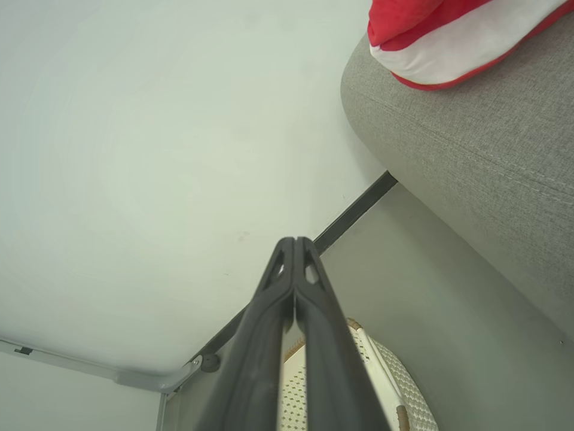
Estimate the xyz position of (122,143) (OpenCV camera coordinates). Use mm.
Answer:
(-298, -131, 566)

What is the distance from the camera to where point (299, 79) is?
21.50 inches

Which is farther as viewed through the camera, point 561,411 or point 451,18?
point 561,411

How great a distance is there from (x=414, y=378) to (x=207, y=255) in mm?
524

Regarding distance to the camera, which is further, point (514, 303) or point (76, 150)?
point (76, 150)

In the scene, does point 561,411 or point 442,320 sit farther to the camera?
point 442,320

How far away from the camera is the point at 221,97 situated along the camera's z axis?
546 mm

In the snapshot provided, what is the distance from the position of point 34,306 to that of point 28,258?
16.4cm

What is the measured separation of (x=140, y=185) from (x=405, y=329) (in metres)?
0.584

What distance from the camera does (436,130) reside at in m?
0.248

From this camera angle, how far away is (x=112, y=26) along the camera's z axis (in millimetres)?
468

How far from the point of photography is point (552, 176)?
0.157m

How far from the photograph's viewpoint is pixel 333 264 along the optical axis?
0.729m

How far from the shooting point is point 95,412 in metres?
0.790

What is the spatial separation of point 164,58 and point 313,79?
250 millimetres

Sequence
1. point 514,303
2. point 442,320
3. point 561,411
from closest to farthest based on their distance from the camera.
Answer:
point 561,411
point 514,303
point 442,320

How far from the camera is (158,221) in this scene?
666 millimetres

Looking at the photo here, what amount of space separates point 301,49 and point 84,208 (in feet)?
1.720

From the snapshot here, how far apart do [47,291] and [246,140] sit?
613 millimetres

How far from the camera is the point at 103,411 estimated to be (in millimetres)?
805

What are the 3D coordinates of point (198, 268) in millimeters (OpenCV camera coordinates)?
(-224, 134, 757)

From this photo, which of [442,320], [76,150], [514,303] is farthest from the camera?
[76,150]

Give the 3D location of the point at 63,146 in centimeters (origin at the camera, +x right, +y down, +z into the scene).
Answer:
(-39.9, -12.2, 55.3)
